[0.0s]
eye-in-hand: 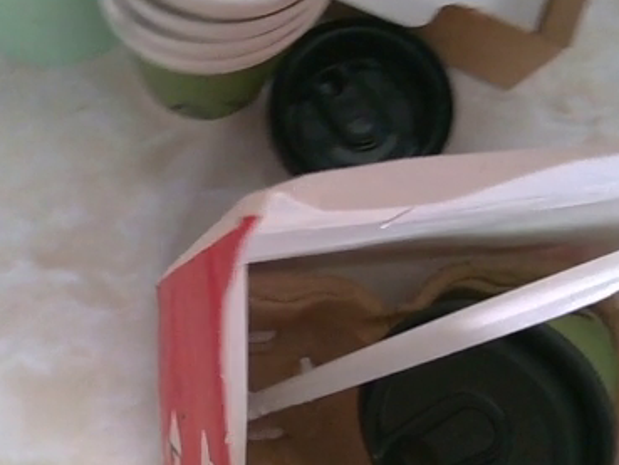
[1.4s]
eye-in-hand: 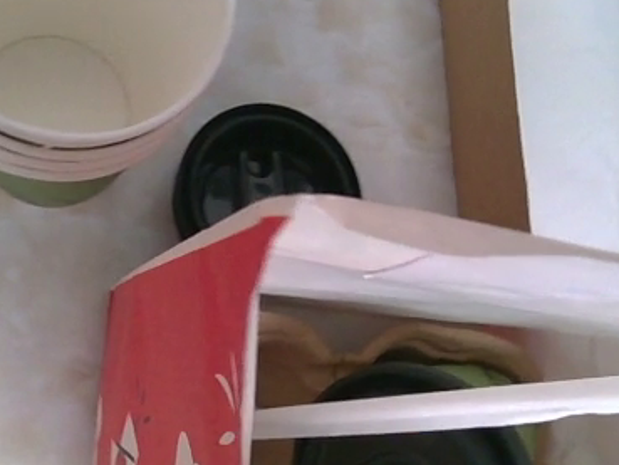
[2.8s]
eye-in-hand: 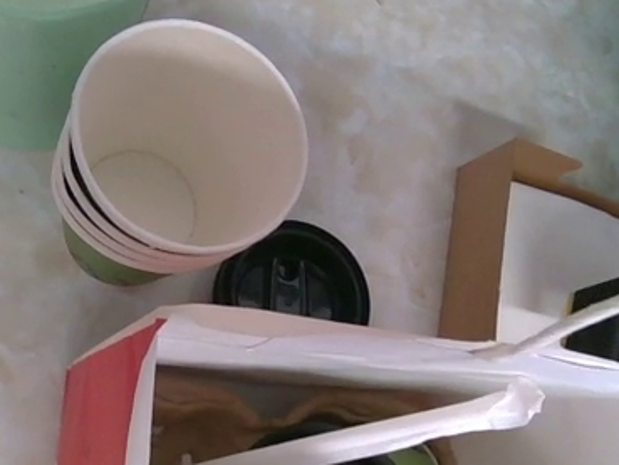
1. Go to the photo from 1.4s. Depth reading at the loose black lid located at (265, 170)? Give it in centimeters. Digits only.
32.4
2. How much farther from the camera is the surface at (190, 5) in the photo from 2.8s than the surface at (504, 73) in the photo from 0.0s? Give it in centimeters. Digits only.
6.6
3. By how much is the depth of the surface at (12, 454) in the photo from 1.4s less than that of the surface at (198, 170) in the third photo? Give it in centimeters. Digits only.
5.1
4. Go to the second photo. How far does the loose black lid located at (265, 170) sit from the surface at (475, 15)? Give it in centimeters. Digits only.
14.7
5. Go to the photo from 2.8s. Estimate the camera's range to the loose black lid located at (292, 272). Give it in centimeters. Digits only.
38.8
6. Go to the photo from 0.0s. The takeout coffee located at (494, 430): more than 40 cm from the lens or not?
Nope.
